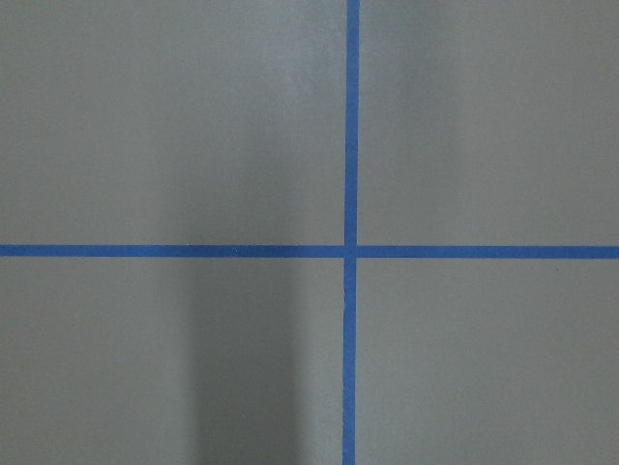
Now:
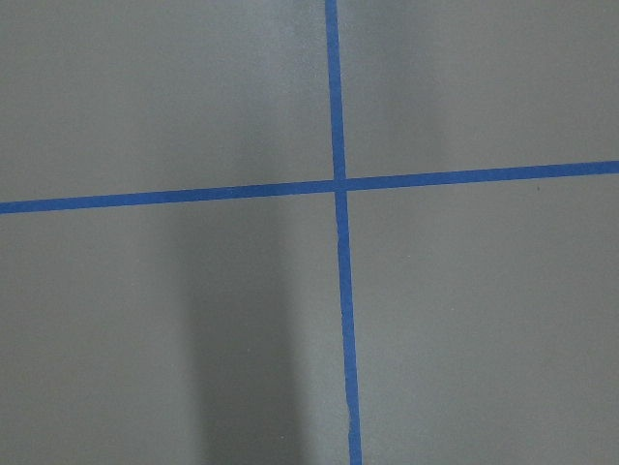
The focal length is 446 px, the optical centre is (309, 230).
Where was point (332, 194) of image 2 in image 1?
[341, 260]
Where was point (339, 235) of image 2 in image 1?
[347, 304]
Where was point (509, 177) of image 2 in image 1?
[526, 256]
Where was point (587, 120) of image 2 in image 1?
[612, 202]
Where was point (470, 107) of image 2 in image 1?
[490, 180]
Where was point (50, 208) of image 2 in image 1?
[51, 254]
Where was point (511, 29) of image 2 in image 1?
[537, 102]
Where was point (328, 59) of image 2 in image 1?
[346, 121]
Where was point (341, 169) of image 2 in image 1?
[353, 235]
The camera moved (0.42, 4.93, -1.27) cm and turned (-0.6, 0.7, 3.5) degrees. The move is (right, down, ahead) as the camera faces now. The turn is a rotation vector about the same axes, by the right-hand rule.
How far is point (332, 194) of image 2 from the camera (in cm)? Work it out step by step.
In image 1: (341, 260)
Lens distortion: small
Corrected for the turn = (341, 260) rotated by (0.6, -0.7, -3.5) degrees = (337, 253)
Shift in y = 253 - 194 = 59 px
Pixels from centre = 253 - 230 = 23 px
Depth = (focal length · move down - pixels from centre · move ahead) / shift = (446 · 4.93 - 23 · (-1.27)) / 59 = (2198.78 - (-29.21)) / 59 = 2227.99 / 59 = 37.8 cm
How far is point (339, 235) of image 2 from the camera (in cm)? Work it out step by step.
In image 1: (347, 304)
Lens distortion: small
Corrected for the turn = (347, 304) rotated by (0.6, -0.7, -3.5) degrees = (346, 297)
Shift in y = 297 - 235 = 62 px
Pixels from centre = 297 - 230 = 67 px
Depth = (focal length · move down - pixels from centre · move ahead) / shift = (446 · 4.93 - 67 · (-1.27)) / 62 = (2198.78 - (-85.09)) / 62 = 2283.87 / 62 = 36.8 cm
